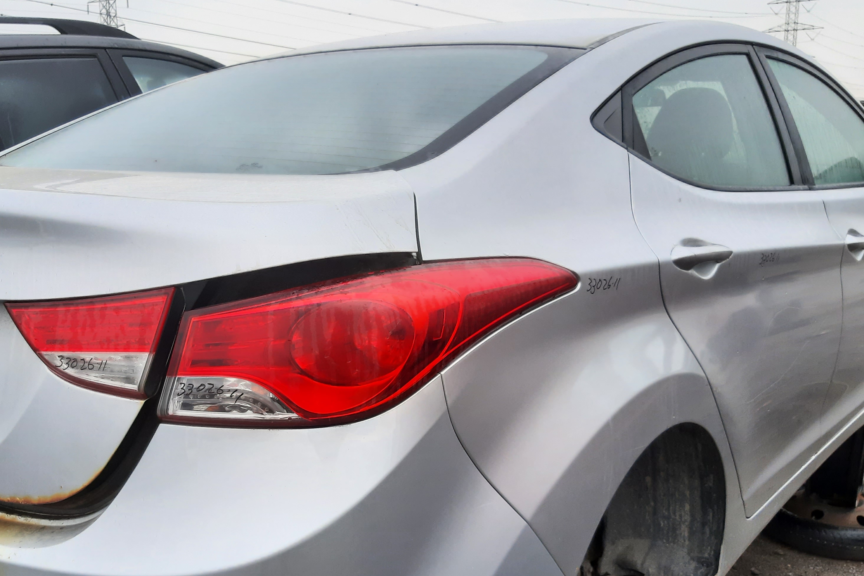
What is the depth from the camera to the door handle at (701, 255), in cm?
152.9
